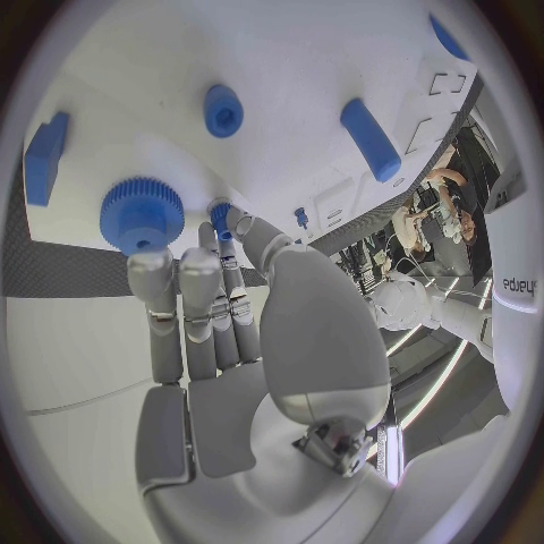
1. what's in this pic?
A grey robot hand reaches toward a white board fitted with blue parts, with another white robot arm and some clutter in the background.
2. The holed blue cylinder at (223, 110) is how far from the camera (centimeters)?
3.7 centimetres
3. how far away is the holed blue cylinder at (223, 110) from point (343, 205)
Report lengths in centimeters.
21.4 centimetres
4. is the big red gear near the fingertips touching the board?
That big gear is blue, not red.
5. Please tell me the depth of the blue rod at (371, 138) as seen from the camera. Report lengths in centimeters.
5.4 centimetres
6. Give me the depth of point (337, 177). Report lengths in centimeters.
14.2 centimetres
